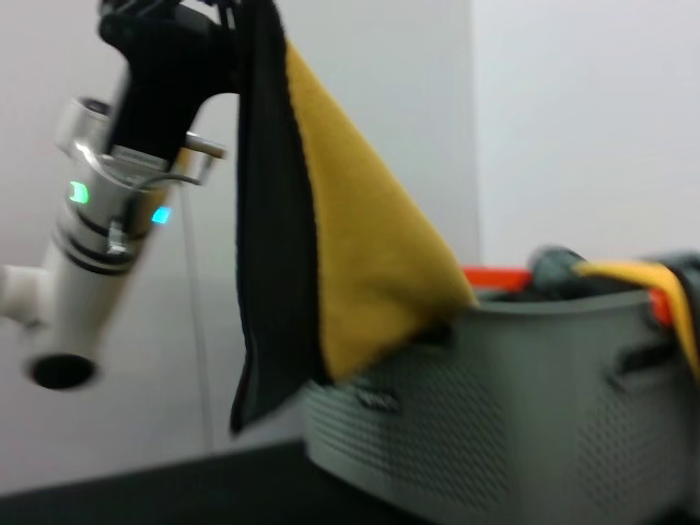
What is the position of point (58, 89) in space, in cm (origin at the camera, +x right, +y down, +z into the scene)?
(-31.7, -18.7, 71.0)

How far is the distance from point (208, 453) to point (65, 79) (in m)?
0.447

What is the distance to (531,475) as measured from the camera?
19.42 inches

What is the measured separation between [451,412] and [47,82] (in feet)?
1.762

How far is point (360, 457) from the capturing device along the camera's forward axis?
0.632 m

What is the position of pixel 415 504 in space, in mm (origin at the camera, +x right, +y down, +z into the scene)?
(50, 209, 580)

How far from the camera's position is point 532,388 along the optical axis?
18.96 inches

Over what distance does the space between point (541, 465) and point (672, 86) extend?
0.395m

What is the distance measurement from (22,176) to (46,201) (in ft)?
0.112

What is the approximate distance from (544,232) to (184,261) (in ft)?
1.431

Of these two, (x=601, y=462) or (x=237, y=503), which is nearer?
(x=601, y=462)

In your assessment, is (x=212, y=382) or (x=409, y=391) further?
(x=212, y=382)

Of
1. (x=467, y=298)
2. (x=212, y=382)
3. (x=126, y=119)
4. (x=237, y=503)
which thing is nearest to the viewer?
(x=126, y=119)

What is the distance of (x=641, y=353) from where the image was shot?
0.521m

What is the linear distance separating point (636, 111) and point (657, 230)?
0.125m

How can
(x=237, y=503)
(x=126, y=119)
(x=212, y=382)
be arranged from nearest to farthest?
(x=126, y=119), (x=237, y=503), (x=212, y=382)

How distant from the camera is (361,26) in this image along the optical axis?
0.847 metres

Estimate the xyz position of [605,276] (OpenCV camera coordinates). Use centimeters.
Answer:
(21.3, 1.0, 57.2)

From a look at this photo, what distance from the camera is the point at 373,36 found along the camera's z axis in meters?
0.854

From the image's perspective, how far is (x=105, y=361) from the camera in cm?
74.0

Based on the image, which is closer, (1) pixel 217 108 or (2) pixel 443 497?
(2) pixel 443 497

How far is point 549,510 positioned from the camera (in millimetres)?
492

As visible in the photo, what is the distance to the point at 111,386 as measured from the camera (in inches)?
29.26
